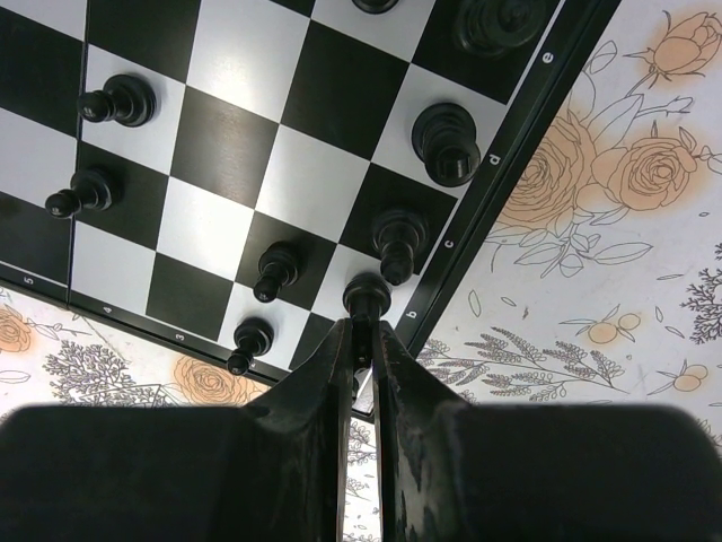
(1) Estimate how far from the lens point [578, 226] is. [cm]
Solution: Looks like 16.5 centimetres.
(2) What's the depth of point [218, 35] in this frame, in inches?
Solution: Maybe 5.2 inches.
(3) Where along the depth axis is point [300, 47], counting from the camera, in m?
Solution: The camera is 0.131 metres from point [300, 47].
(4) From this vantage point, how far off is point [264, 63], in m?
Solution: 0.134 metres, roughly.
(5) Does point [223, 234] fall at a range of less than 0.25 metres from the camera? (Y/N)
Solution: Y
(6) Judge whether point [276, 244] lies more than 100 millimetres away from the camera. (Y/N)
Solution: Y
